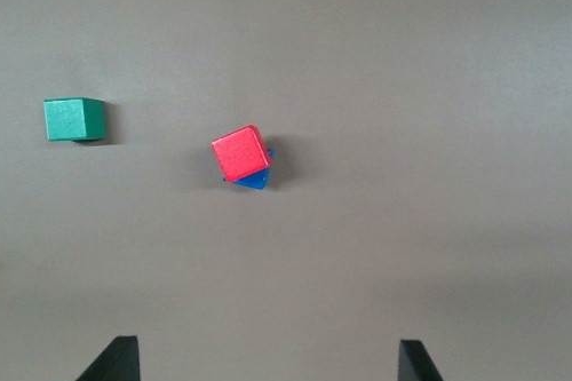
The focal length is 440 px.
In the plane normal to the approach direction, the tool must move to align with the red block by 5.2 centimetres left and 5.8 centimetres up.
The approach-axis offset between the TCP and the red block is 33.7 centimetres.
